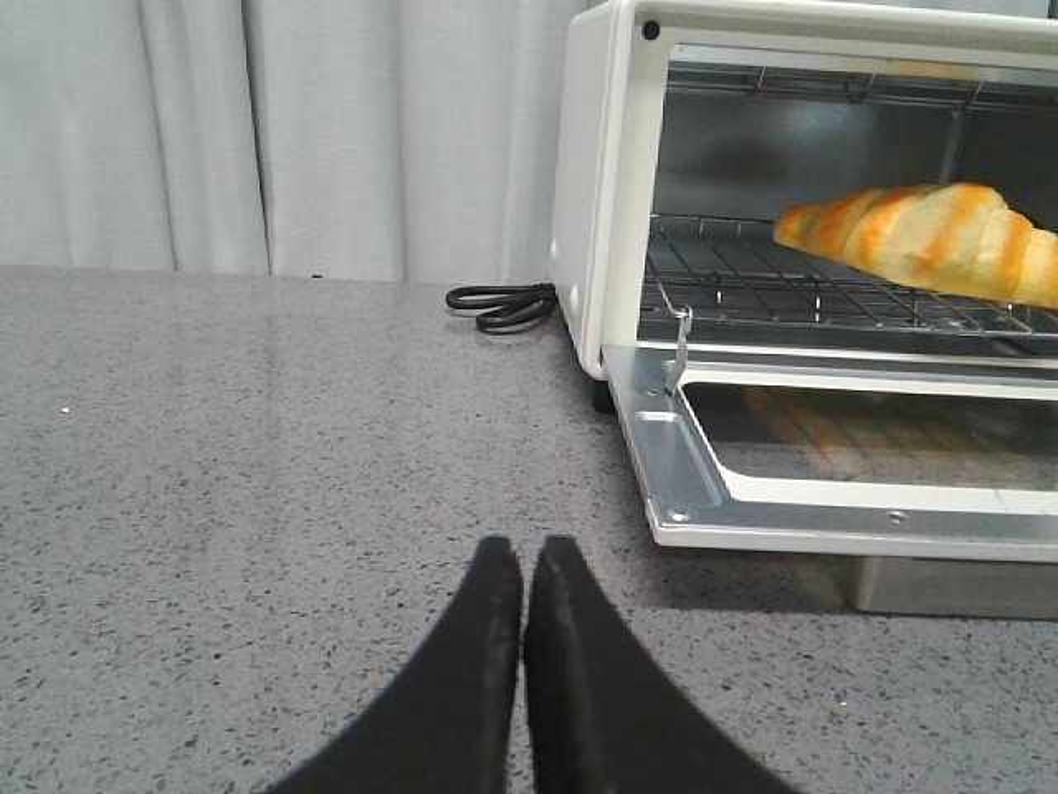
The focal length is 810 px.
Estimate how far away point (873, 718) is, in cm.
23.8
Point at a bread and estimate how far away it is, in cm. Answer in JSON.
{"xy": [949, 239], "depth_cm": 39.4}
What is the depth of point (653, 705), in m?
0.073
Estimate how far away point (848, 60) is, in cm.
37.2
